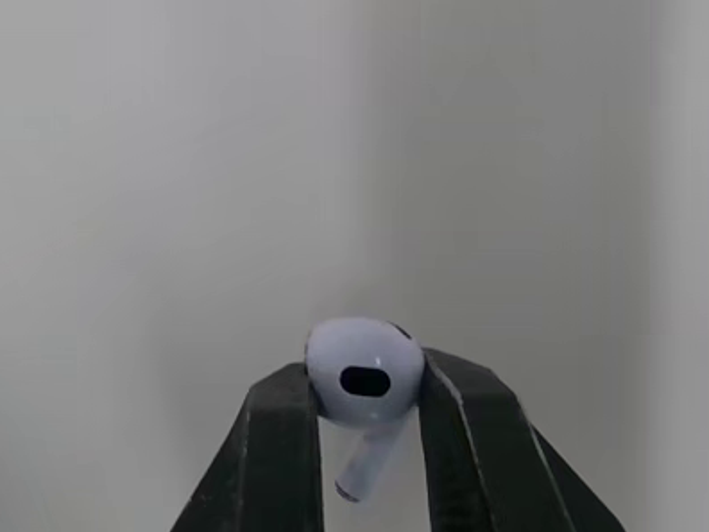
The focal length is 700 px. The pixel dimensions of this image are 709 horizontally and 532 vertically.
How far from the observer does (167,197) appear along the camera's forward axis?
0.370 feet

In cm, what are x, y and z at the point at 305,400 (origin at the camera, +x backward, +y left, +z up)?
(-8.1, 0.6, -1.6)

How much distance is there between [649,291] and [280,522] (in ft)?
0.283

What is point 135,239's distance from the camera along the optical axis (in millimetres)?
115

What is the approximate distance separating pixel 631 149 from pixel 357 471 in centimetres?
6.8

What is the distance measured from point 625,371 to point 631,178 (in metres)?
0.035

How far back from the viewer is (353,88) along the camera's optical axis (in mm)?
110

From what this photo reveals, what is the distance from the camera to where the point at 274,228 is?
115 mm

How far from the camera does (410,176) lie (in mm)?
115

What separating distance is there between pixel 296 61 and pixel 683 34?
6.0cm

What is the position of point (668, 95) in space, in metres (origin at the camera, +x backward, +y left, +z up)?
(-0.115, -0.049, 0.027)

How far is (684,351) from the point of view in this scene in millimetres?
129

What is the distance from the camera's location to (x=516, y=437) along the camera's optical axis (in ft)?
0.242

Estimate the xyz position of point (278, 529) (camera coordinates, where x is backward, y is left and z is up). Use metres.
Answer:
(-0.063, 0.007, -0.024)

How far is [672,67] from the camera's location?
0.375 ft

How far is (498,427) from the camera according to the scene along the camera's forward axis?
0.075 meters

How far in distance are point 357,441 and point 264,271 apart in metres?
0.032
